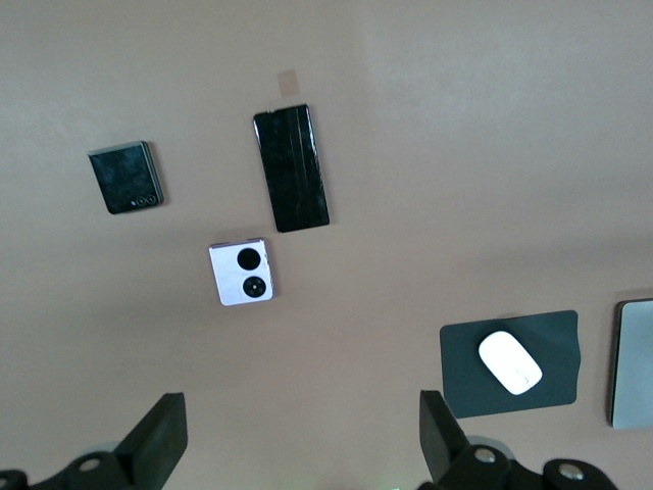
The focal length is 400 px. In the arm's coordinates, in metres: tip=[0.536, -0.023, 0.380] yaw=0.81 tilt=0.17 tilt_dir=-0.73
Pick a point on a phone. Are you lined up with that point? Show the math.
Phone: at (284, 130)
Where the gripper would land: (320, 224)
Offset right in the image: about -0.043 m
Offset up in the image: about 0.122 m
Image right, in the arm's axes = (cos(yaw), sin(yaw)) = (cos(0.81), sin(0.81)) = (0.689, 0.724)
Image up, in the arm's axes = (-sin(yaw), cos(yaw)) = (-0.724, 0.689)
Move = offset right * image right + offset up * image up = -0.043 * (0.689, 0.724) + 0.122 * (-0.724, 0.689) = (-0.118, 0.053) m
New position = tip + move = (0.536, -0.023) + (-0.118, 0.053) = (0.418, 0.030) m
Length of the move = sqrt((-0.118)^2 + 0.053^2) = 0.129 m
Lined up (within 0.02 m)? 0.129 >= 0.02, so no
